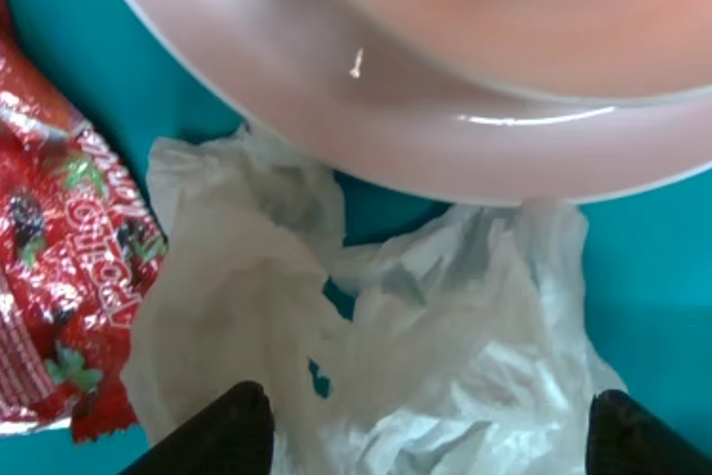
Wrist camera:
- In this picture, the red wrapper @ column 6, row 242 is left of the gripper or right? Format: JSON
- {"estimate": "left"}
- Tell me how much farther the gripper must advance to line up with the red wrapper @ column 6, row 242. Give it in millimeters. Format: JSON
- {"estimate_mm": 43}
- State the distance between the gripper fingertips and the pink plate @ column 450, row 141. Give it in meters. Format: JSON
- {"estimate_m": 0.056}
